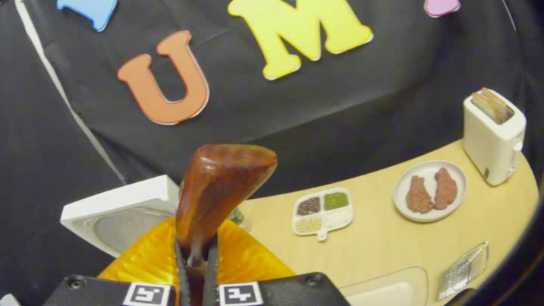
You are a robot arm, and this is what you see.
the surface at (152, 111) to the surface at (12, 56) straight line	27.6 in
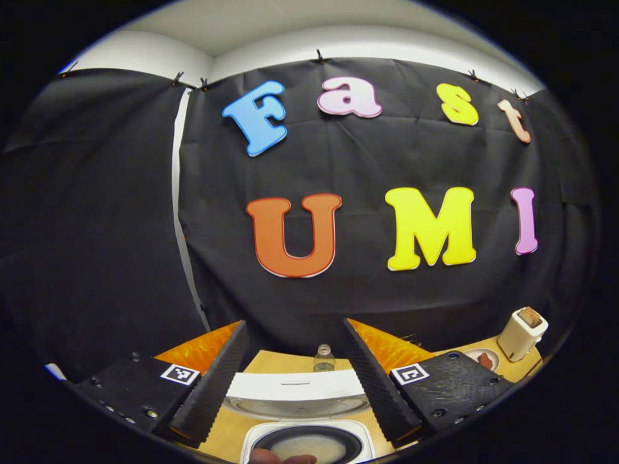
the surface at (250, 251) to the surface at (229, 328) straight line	22.7 in
